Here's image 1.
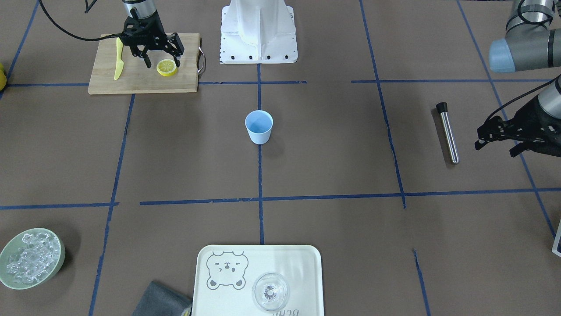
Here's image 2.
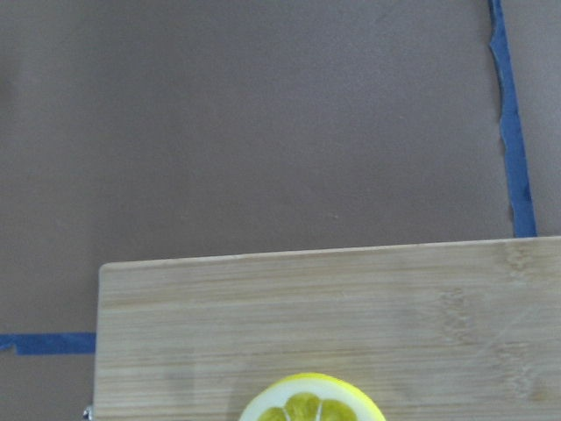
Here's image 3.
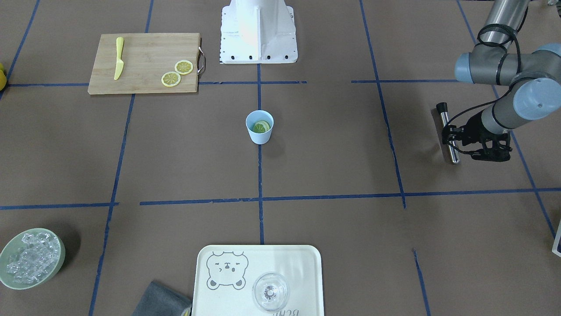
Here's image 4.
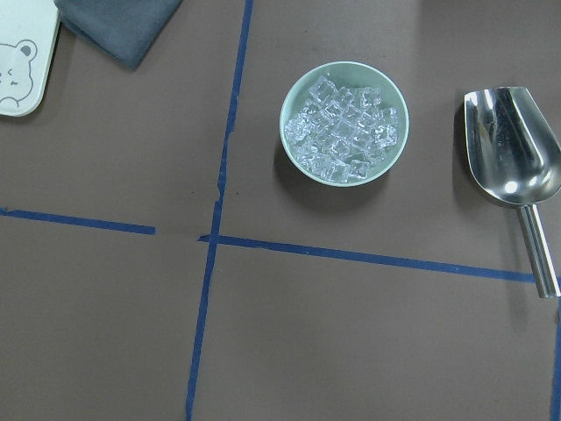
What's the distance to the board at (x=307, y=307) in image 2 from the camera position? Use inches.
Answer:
The board at (x=307, y=307) in image 2 lies at roughly 6.9 inches from the camera.
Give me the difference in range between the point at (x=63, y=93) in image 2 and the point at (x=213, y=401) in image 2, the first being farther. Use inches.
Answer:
The distance from the camera to the point at (x=63, y=93) in image 2 exceeds that to the point at (x=213, y=401) in image 2 by 2.2 inches.
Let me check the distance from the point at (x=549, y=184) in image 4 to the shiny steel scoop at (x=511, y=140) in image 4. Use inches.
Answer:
The vector from the point at (x=549, y=184) in image 4 to the shiny steel scoop at (x=511, y=140) in image 4 has a length of 2.3 inches.
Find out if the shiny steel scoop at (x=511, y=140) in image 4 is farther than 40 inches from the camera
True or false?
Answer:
False.
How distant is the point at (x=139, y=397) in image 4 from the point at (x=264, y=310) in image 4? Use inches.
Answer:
The point at (x=264, y=310) in image 4 and the point at (x=139, y=397) in image 4 are 7.0 inches apart.
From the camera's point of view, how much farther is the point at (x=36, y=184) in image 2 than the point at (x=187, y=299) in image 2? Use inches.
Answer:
Depth-wise, the point at (x=36, y=184) in image 2 exceeds the point at (x=187, y=299) in image 2 by 1.4 inches.
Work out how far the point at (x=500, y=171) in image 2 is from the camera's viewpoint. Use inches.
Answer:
In camera coordinates, the point at (x=500, y=171) in image 2 has a depth of 7.8 inches.
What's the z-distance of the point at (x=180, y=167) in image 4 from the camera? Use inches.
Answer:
The depth of the point at (x=180, y=167) in image 4 is 19.4 inches.
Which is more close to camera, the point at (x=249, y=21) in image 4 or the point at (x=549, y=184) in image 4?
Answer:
Of the point at (x=549, y=184) in image 4 and the point at (x=249, y=21) in image 4, the one nearer the lens is the point at (x=549, y=184) in image 4.
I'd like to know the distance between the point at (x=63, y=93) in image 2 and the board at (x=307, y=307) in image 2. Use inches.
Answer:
Going straight from the point at (x=63, y=93) in image 2 to the board at (x=307, y=307) in image 2 covers 7.0 inches.
